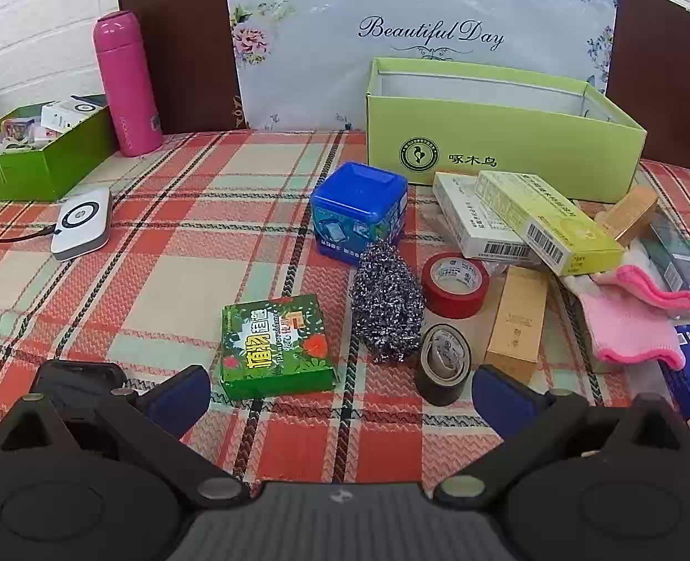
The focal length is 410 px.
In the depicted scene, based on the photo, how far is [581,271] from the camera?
0.806ft

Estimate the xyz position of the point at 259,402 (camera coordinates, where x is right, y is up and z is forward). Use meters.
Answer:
(-0.048, -0.069, 0.223)

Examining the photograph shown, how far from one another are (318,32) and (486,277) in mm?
353

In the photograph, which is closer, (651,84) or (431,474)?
(431,474)

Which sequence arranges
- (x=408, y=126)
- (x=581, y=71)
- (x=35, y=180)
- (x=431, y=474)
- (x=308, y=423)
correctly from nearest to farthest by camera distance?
1. (x=431, y=474)
2. (x=308, y=423)
3. (x=408, y=126)
4. (x=35, y=180)
5. (x=581, y=71)

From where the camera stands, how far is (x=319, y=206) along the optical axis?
0.281 m

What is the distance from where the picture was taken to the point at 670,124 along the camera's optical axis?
0.426m

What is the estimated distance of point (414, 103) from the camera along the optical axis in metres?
0.324

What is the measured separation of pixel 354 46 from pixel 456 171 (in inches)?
8.27

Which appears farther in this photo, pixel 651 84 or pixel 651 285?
pixel 651 84

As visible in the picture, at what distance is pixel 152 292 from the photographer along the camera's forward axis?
0.935ft

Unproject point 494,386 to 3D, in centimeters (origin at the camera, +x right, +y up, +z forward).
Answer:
(4.5, -3.2, 11.7)

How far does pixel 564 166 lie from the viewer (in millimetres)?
344

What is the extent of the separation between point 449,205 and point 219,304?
0.623ft

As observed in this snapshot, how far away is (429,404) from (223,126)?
0.465 m

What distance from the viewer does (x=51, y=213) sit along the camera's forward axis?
0.373 meters

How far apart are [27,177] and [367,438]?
0.471m

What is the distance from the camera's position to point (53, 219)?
36.4 centimetres

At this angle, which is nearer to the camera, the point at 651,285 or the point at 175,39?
the point at 651,285

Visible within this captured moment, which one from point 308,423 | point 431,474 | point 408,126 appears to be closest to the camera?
point 431,474

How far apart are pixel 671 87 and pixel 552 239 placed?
42.6 centimetres

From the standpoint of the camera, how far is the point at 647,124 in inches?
17.18

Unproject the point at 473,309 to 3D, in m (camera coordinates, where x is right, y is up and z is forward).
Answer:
(0.085, -0.020, 0.265)
